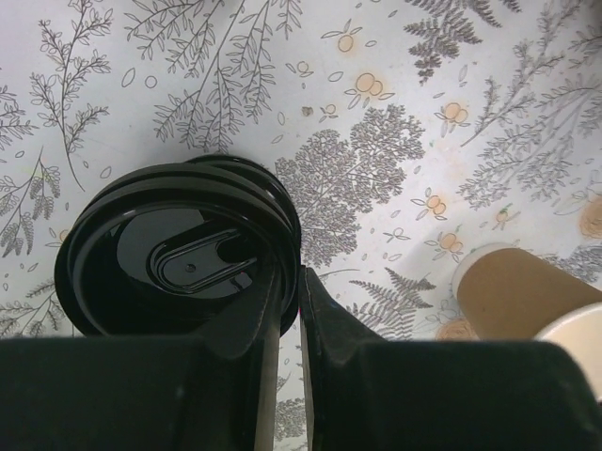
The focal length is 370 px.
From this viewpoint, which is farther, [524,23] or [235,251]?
[524,23]

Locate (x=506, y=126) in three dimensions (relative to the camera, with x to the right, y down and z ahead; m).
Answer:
(0.138, -0.067, 0.237)

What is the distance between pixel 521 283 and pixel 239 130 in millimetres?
200

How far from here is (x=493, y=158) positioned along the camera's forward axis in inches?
9.70

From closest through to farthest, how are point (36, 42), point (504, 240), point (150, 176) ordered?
point (150, 176), point (36, 42), point (504, 240)

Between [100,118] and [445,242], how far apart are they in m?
0.240

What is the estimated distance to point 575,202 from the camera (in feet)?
0.896

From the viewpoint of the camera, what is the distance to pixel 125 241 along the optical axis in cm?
14.3

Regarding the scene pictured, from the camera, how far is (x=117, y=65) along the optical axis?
7.48 inches

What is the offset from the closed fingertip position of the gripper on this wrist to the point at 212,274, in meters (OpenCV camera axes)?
(-0.033, 0.001, 0.005)

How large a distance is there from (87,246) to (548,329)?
0.225 metres

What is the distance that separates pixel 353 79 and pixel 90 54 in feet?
0.459

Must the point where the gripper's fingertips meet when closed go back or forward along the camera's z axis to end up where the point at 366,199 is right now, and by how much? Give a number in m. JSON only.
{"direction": "forward", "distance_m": 0.097}

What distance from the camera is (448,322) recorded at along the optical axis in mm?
310

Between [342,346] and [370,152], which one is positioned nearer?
[342,346]

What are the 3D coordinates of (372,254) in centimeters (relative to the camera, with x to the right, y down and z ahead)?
(5.7, 1.8, 26.7)

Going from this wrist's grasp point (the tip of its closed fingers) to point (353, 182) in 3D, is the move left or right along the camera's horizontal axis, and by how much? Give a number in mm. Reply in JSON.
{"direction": "right", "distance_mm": 40}

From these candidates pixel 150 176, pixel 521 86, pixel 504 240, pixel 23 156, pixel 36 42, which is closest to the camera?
pixel 150 176

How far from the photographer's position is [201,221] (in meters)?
0.140

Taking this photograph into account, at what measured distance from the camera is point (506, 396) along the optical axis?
31 mm

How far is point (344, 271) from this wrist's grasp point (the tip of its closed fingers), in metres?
0.127

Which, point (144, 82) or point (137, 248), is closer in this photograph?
point (137, 248)

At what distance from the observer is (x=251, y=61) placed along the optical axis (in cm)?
19.9

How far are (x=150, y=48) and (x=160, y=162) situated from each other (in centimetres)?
6.1

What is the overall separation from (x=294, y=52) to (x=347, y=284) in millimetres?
162

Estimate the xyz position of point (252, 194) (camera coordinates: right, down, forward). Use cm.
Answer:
(-1.5, -1.3, 13.9)

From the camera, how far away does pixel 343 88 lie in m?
0.212
